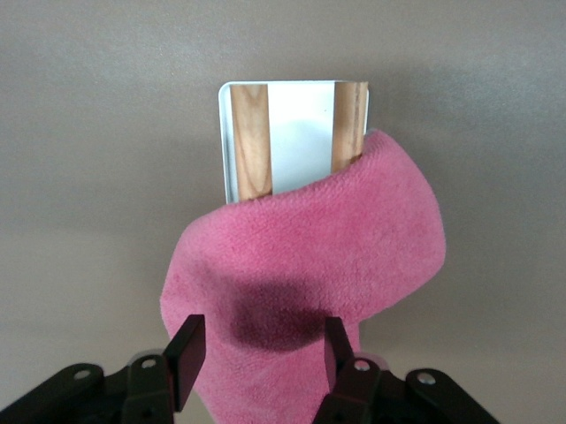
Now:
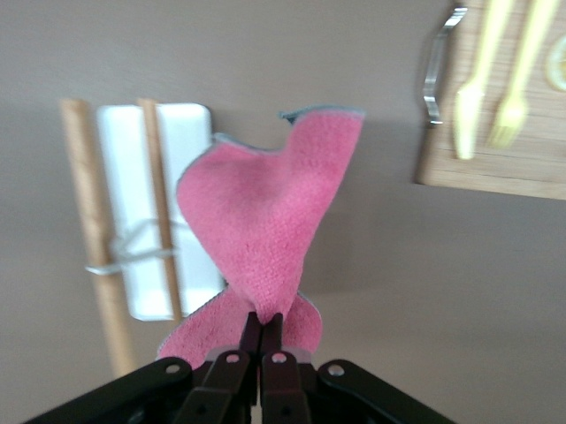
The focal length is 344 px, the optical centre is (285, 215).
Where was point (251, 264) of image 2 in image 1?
moved
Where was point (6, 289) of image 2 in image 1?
[88, 307]
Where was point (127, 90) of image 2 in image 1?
[257, 58]
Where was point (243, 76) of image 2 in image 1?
[426, 41]
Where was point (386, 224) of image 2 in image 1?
out of view
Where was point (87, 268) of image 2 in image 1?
hidden
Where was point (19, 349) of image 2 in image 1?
hidden
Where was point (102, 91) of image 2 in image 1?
[222, 59]
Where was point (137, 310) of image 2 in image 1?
hidden
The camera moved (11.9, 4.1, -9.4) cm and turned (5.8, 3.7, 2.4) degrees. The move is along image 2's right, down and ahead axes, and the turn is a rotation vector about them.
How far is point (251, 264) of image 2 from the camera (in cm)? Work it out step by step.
Same point in image 1: it moved, so can't triangulate
Estimated depth: about 14.7 cm
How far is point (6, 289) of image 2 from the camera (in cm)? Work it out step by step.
Same point in image 1: (88, 307)
Lens distortion: small
Corrected for the turn = (88, 307) rotated by (-5.8, -3.7, -2.4) degrees = (55, 360)
Parallax in y = 360 - 289 = 71 px
Pixels from centre = 360 - 215 = 145 px
Depth = (focal length * move down - pixels from centre * move ahead) / parallax = (344 * 4.1 - 145 * (-9.4)) / 71 = (1410.4 - (-1363)) / 71 = 2773.4 / 71 = 39.1 cm
